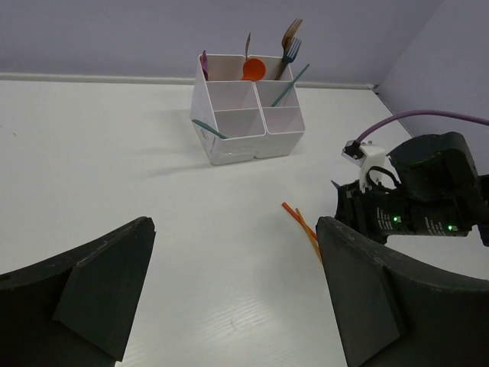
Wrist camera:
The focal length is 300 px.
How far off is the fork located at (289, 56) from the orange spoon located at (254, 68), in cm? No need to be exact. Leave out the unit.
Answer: 10
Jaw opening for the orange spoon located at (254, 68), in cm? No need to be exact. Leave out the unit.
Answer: 4
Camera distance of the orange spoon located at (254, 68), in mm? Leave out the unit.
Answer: 534
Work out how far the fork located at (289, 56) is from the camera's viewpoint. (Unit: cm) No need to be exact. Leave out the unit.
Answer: 59
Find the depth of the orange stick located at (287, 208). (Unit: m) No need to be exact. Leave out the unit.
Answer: 0.54
